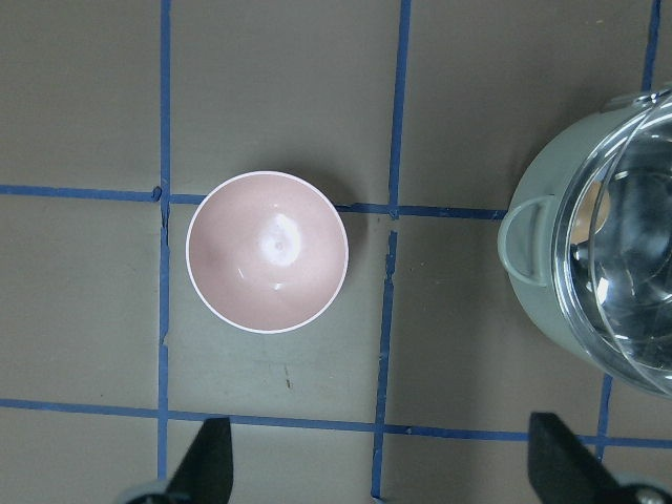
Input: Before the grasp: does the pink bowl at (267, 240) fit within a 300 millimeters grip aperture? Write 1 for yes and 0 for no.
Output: 1
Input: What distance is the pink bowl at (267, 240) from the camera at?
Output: Maybe 506 millimeters.
